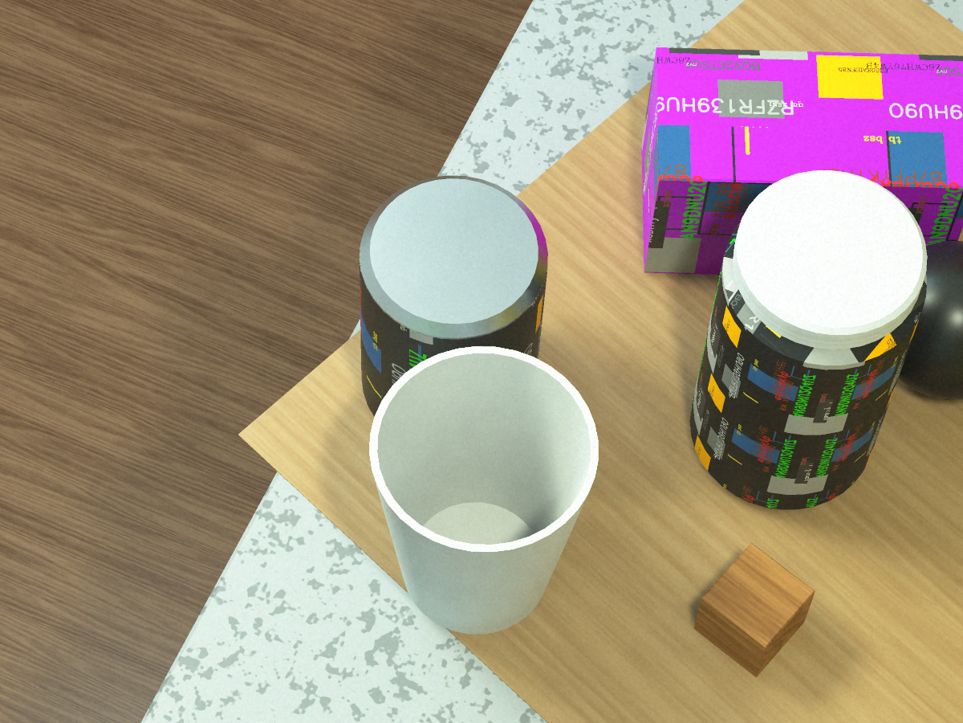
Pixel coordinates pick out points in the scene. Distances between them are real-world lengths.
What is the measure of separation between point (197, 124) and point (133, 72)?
0.066 m

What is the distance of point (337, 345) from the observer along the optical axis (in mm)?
1887

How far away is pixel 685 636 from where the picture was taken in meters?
1.099

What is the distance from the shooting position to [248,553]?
111.1 centimetres

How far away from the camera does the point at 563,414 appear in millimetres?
1039

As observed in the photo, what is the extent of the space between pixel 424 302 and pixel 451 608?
4.86 inches

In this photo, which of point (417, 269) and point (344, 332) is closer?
point (417, 269)

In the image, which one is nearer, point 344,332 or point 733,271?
point 733,271

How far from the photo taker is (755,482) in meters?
1.105

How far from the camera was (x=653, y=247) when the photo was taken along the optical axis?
1.159 m

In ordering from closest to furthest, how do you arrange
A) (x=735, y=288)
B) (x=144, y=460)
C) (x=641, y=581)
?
(x=735, y=288)
(x=641, y=581)
(x=144, y=460)

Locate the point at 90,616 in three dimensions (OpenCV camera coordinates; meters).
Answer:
(-0.259, 0.169, 1.785)

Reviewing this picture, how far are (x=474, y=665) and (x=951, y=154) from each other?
0.950 feet

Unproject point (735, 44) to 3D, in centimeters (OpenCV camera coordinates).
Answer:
(11.7, -14.5, 123.8)

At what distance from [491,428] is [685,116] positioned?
0.161m

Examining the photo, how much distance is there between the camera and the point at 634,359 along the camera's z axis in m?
1.159

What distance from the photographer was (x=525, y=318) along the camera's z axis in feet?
3.455
